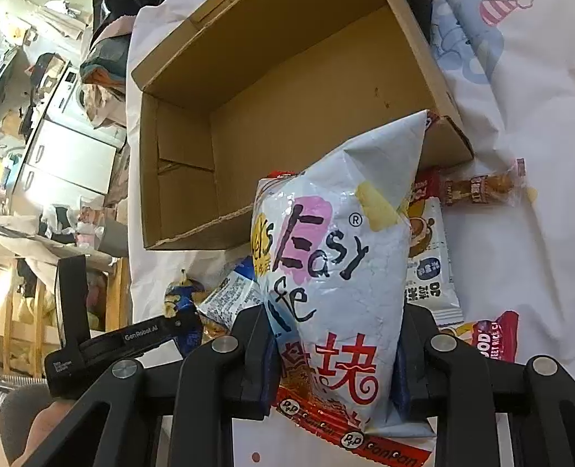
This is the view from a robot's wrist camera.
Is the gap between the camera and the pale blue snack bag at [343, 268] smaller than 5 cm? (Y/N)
N
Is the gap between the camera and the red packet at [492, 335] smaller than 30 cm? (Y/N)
Y
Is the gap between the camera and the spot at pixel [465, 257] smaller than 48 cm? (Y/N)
Y
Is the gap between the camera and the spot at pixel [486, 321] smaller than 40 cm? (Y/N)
Y
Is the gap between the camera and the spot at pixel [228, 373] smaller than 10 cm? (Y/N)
Y
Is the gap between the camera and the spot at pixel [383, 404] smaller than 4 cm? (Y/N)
N
